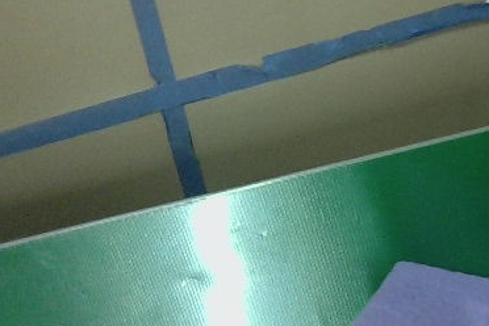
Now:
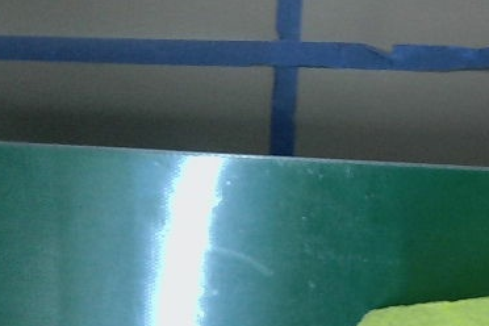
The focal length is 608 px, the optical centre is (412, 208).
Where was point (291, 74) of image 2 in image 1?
[179, 113]
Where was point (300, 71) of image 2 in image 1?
[186, 108]
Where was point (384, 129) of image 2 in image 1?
[280, 140]
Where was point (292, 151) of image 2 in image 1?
[204, 186]
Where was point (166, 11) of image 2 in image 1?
[48, 89]
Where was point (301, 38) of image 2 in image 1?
[177, 77]
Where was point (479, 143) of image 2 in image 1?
[370, 127]
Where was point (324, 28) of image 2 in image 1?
[194, 61]
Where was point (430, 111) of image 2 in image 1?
[316, 110]
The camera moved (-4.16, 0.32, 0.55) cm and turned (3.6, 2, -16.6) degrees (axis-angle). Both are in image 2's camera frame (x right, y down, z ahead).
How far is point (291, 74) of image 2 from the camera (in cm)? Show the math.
Same point in image 1: (179, 113)
Lens distortion: small
With the camera's turn undone = (179, 113) rotated by (-3.6, -2, 16.6) degrees = (189, 85)
Parallax in x = 189 − 291 = -102 px
Pixels from centre = 189 − 412 = -223 px
Depth = (focal length × move right − pixels from centre × move ahead) ÷ parallax = (608 × (-4.16) − (-223) × 0.55) ÷ (-102) = (-2529.28 − (-122.65)) ÷ (-102) = -2406.63 ÷ (-102) = 23.6 cm
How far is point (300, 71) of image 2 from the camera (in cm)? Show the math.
Same point in image 1: (186, 108)
Lens distortion: small
With the camera's turn undone = (186, 108) rotated by (-3.6, -2, 16.6) degrees = (197, 82)
Parallax in x = 197 − 300 = -103 px
Pixels from centre = 197 − 412 = -215 px
Depth = (focal length × move right − pixels from centre × move ahead) ÷ parallax = (608 × (-4.16) − (-215) × 0.55) ÷ (-103) = (-2529.28 − (-118.25)) ÷ (-103) = -2411.03 ÷ (-103) = 23.4 cm
